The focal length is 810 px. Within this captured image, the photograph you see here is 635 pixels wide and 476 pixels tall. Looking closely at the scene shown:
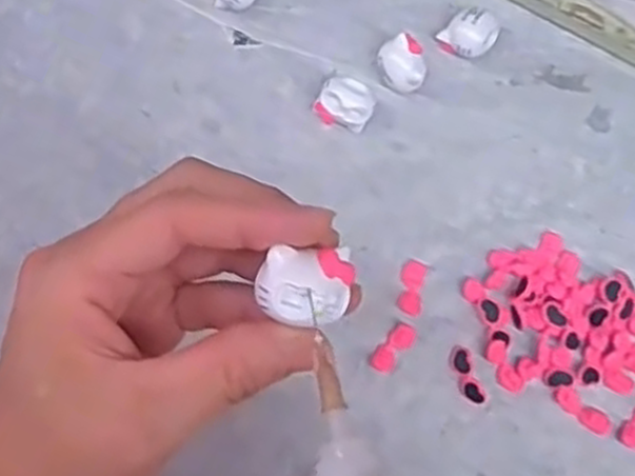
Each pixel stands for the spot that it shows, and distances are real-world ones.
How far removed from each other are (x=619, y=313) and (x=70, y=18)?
28.7cm

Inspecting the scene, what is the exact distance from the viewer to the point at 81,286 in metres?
0.21

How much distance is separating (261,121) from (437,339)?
126 mm

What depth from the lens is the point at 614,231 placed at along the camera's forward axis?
40.4 cm

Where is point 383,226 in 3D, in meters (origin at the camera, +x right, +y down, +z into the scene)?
(0.028, -0.007, 0.384)

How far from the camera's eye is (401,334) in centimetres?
37.8

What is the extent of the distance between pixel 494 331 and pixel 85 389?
0.22 meters

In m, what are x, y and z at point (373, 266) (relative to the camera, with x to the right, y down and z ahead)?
(0.022, 0.011, 0.380)

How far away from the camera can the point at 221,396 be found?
0.22m

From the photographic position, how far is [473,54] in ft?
1.29

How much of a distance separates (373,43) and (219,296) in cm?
19.0

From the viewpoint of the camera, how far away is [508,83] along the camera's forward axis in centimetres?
40.4

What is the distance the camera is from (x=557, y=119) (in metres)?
0.41

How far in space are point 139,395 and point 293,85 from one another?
0.690 ft

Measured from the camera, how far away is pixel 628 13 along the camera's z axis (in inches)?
15.80

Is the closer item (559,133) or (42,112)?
(42,112)

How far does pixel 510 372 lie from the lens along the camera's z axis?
384 millimetres

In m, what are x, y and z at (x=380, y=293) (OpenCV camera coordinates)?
(0.025, 0.023, 0.380)

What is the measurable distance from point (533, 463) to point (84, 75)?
0.26m
